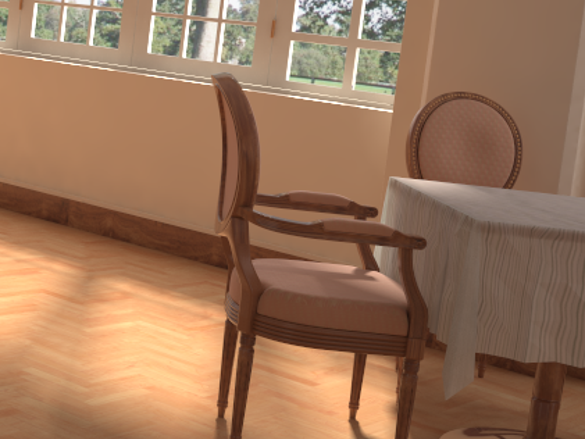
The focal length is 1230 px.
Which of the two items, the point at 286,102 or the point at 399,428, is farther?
the point at 286,102

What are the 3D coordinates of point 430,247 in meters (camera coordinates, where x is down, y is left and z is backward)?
(0.07, -0.34, -3.11)

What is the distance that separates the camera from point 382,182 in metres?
5.02

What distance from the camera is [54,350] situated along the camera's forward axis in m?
3.78

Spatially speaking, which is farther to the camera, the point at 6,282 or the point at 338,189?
the point at 338,189

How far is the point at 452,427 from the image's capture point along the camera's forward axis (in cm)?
360

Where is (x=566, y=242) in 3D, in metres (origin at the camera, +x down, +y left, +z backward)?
(0.05, -0.61, -2.88)

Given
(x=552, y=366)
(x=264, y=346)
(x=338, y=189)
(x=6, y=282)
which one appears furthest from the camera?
(x=338, y=189)

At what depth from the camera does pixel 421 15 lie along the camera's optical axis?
184 inches

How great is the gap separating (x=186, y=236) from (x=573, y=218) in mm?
2777

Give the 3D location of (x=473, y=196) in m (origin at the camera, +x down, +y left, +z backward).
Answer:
(-0.06, -0.47, -3.32)

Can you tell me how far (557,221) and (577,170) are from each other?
1307 mm

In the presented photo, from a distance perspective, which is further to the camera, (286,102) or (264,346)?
(286,102)

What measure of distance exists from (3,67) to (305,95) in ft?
5.94

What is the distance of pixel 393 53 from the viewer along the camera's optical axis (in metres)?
5.15

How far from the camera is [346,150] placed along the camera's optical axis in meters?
5.11

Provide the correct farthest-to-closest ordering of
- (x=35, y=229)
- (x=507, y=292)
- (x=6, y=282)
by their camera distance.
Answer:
(x=35, y=229) > (x=6, y=282) > (x=507, y=292)

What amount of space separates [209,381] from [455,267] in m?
1.06

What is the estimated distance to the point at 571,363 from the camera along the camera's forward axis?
2913 millimetres

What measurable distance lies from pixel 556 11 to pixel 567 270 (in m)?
1.57

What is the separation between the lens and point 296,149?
525cm

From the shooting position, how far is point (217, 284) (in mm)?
5148

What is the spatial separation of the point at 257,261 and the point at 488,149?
114 centimetres
